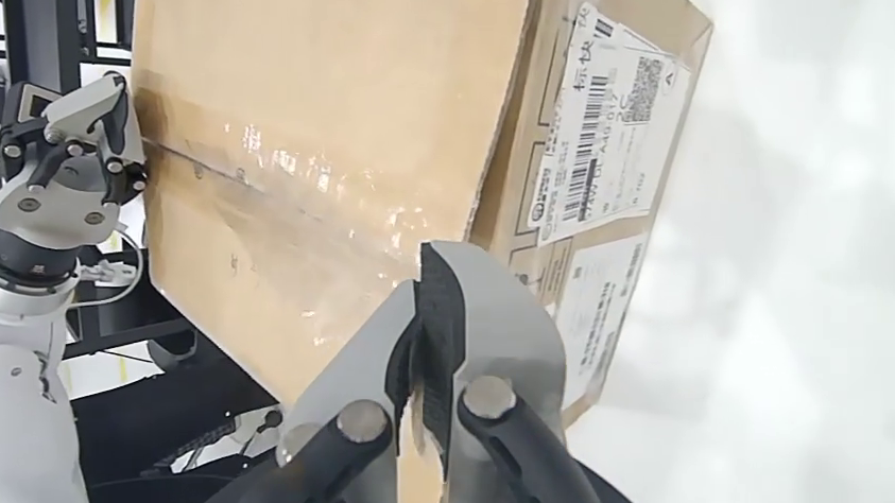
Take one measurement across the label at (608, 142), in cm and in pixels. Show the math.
Real size: about 8.2 cm
Edge pixels: (586, 230), (637, 34)
Size in pixels = sqrt((637 - 586)^2 + (230 - 34)^2) = 203 px
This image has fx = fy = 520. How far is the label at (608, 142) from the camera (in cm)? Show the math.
Depth = focal length * real size / size in pixels = 520 * 8.2 / 203 = 21.0 cm
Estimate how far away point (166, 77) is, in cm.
30.3
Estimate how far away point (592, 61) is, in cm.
17.9
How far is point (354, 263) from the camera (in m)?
0.212
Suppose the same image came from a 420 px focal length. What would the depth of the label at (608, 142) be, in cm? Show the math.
Depth = focal length * real size / size in pixels = 420 * 8.2 / 203 = 17.0 cm
